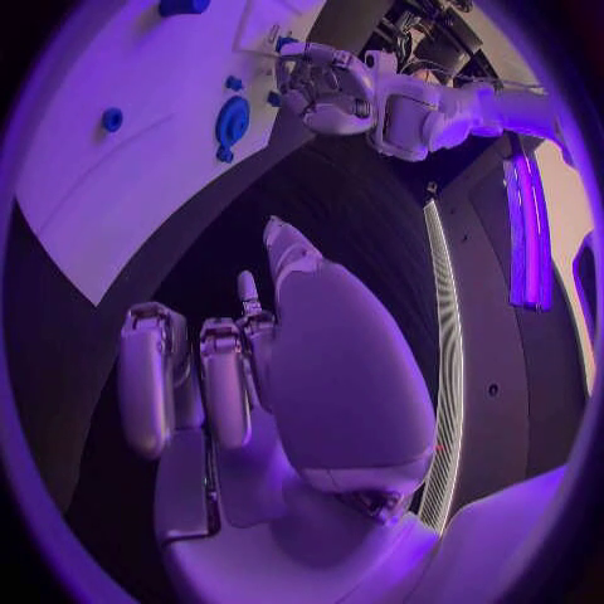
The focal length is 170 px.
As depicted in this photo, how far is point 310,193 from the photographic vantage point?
103.0cm

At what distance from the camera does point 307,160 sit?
1.153m

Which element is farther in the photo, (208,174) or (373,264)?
(373,264)

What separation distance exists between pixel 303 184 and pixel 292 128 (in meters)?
0.693

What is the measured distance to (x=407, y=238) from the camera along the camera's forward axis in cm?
138.7

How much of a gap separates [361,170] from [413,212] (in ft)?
2.776

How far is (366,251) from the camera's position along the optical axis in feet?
3.511

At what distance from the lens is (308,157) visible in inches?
46.24

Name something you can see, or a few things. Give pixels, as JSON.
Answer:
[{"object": "board", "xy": [101, 189]}]

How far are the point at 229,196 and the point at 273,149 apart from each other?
0.565ft

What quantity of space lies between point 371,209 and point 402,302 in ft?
2.205

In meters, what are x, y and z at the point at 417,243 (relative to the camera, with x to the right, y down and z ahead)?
(1.235, -0.483, 1.459)

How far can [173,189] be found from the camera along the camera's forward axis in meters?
0.162

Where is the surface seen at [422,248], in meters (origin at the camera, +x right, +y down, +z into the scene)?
(1.323, -0.453, 1.483)

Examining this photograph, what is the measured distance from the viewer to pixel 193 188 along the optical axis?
19.8 centimetres

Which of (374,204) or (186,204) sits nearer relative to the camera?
(186,204)

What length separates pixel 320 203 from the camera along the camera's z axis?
1037mm

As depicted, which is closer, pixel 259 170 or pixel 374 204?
pixel 259 170
